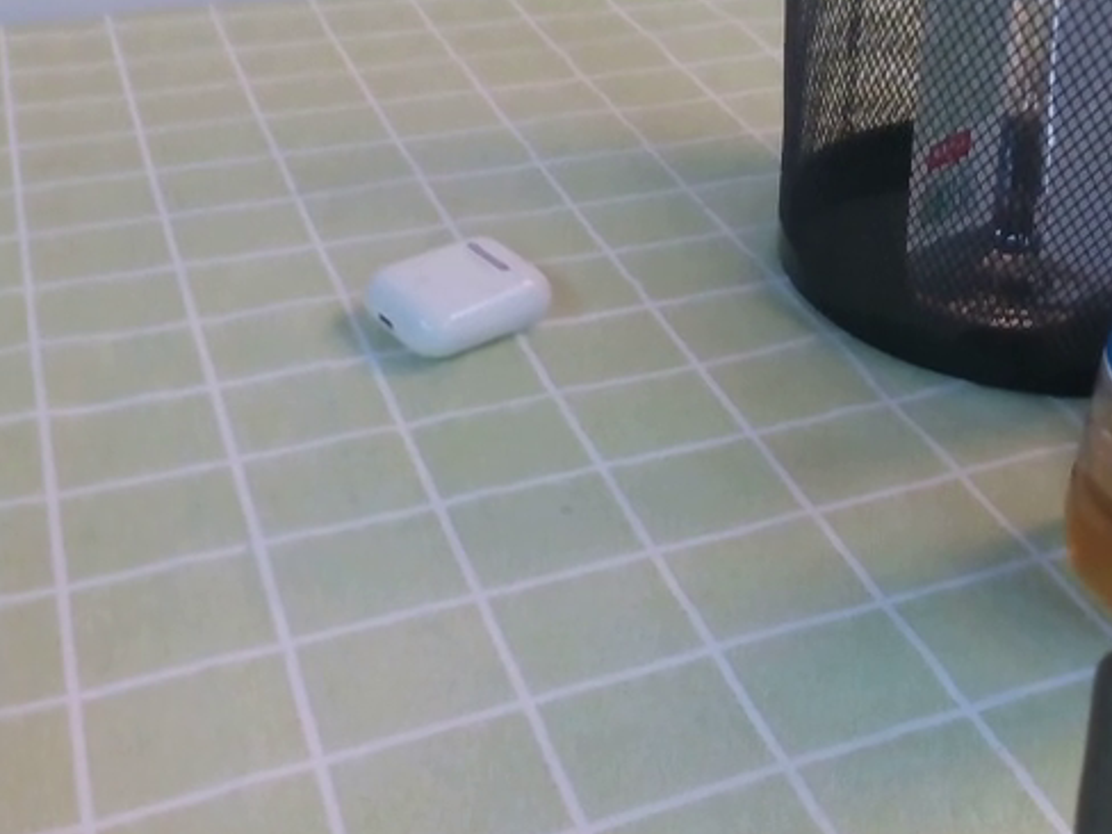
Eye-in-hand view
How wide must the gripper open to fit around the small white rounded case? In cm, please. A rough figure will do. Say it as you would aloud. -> five centimetres
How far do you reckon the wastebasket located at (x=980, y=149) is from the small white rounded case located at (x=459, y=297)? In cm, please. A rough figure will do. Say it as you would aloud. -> seventeen centimetres
